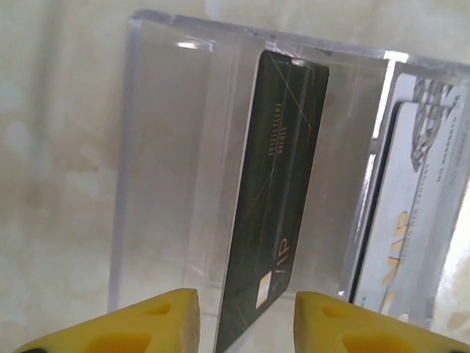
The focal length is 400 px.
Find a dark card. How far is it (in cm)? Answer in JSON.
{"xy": [276, 192], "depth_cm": 11.8}
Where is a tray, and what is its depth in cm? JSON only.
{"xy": [159, 151], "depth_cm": 16.4}
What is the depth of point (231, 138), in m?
0.162
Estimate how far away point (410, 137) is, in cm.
12.1
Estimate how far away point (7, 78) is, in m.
0.160
